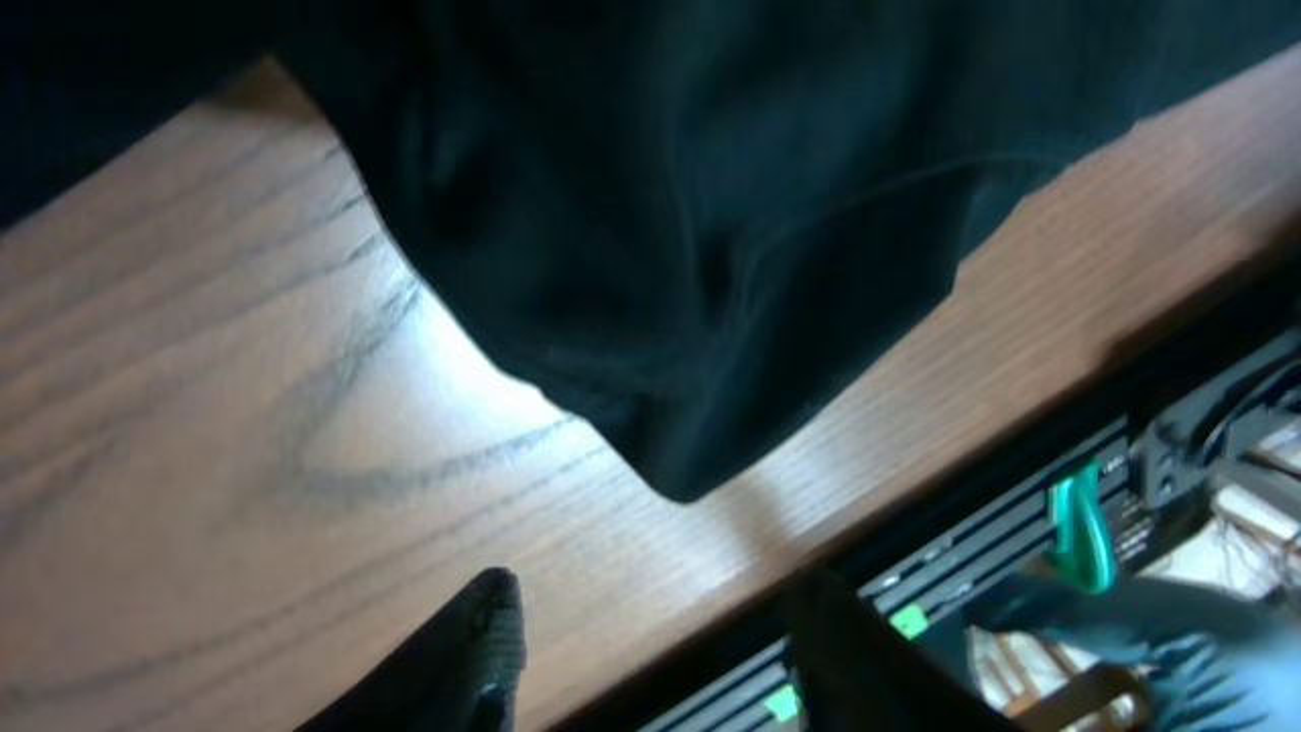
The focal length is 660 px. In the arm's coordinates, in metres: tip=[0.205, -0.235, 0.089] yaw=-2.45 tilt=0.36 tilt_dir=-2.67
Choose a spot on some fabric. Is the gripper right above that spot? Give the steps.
Fabric: at (694, 184)
Where the gripper would land: (552, 378)
Gap right in the image ≈ 0.036 m
Gap up in the image ≈ 0.038 m
Image right, in the arm's axes = (cos(yaw), sin(yaw)) = (cos(-2.45), sin(-2.45)) = (-0.770, -0.638)
Image up, in the arm's axes = (-sin(yaw), cos(yaw)) = (0.638, -0.770)
Move = gap right × image right + gap up × image up = 0.036 × (-0.770, -0.638) + 0.038 × (0.638, -0.770) = (-0.003, -0.052) m
Target = tip + move = (0.205, -0.235) + (-0.003, -0.052) = (0.202, -0.287) m
Length of the move = √((-0.003)² + (-0.052)²) = 0.052 m
Lined up (within 0.02 m)? 0.052 ≥ 0.02, so no
